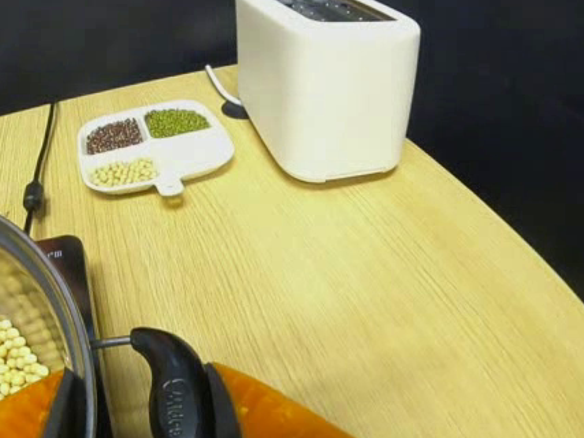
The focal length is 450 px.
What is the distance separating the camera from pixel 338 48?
295 millimetres

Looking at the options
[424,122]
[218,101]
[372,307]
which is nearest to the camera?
[372,307]

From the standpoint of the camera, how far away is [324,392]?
0.258 metres

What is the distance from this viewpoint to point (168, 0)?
544 mm

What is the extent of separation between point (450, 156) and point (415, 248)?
0.548 metres

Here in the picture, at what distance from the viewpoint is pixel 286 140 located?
378mm

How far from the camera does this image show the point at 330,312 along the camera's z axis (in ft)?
1.001

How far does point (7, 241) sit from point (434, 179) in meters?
0.379

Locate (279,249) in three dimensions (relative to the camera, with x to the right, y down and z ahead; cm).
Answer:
(-0.9, 2.7, 34.8)

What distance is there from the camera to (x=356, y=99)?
1.096 ft

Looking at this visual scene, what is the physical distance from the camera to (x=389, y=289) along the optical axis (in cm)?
32.3

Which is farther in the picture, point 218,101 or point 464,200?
point 218,101

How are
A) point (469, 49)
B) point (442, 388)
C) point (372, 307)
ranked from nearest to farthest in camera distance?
point (442, 388), point (372, 307), point (469, 49)

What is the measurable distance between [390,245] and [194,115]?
10.68 inches

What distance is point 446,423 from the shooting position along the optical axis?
9.53 inches

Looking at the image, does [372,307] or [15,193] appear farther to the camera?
[15,193]

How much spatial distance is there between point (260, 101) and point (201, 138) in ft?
0.247

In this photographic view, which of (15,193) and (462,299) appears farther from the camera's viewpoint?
(15,193)

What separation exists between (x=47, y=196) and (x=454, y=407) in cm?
40.9

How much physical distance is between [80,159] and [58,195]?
0.051m

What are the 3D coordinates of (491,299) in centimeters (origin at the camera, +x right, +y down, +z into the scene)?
(16.6, 7.2, 31.8)

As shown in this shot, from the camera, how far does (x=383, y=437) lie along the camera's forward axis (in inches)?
9.28

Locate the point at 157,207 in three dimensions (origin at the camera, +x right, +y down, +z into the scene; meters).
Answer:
(-0.118, -0.011, 0.374)
